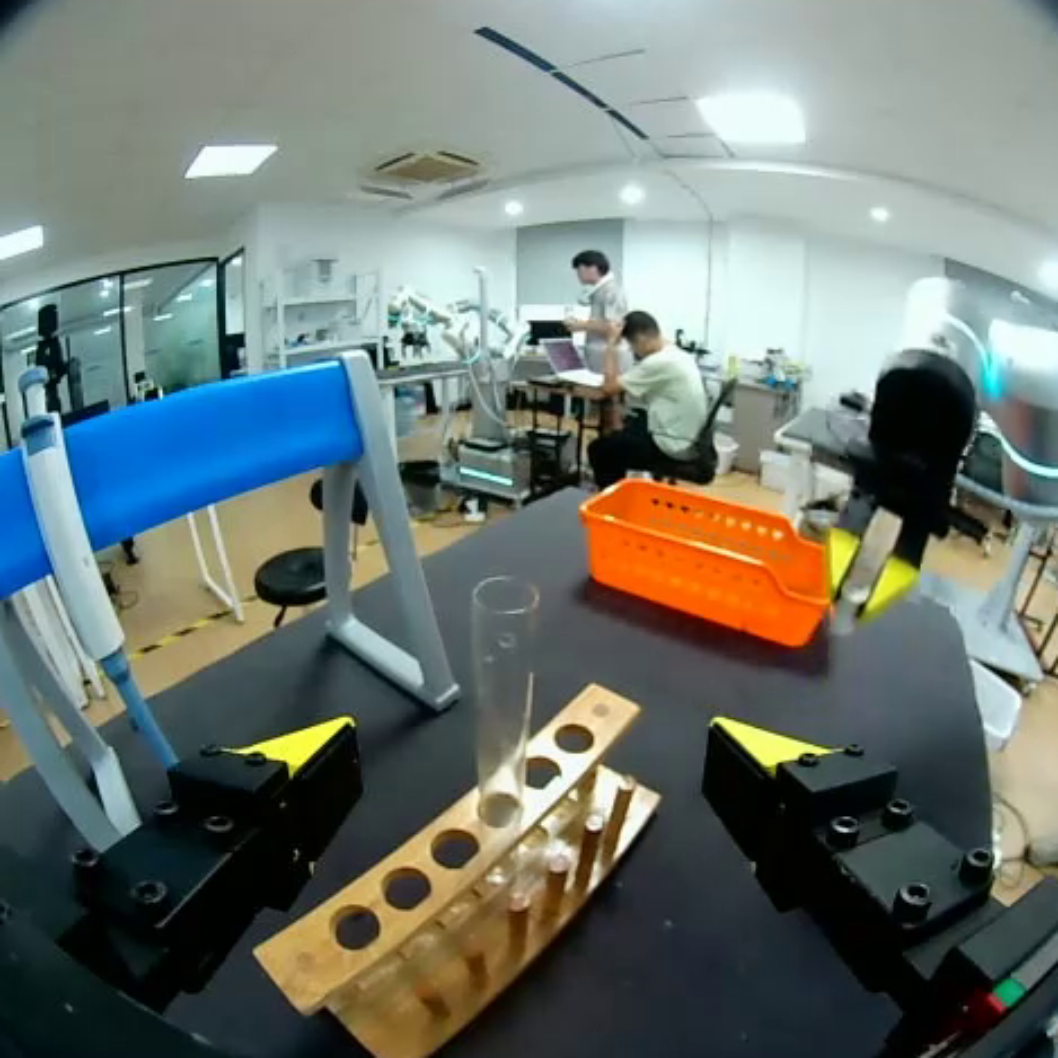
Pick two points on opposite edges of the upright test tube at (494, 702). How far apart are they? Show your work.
Real size: about 1.9 cm
Endpoints: (474, 702), (531, 702)
Size in pixels = 531 - 474 = 57 px
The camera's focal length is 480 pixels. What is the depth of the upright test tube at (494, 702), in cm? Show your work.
Depth = focal length * real size / size in pixels = 480 * 1.9 / 57 = 16.0 cm
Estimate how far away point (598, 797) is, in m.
0.28
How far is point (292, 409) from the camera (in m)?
0.26
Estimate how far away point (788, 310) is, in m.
3.89
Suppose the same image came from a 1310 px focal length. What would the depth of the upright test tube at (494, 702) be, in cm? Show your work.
Depth = focal length * real size / size in pixels = 1310 * 1.9 / 57 = 43.7 cm
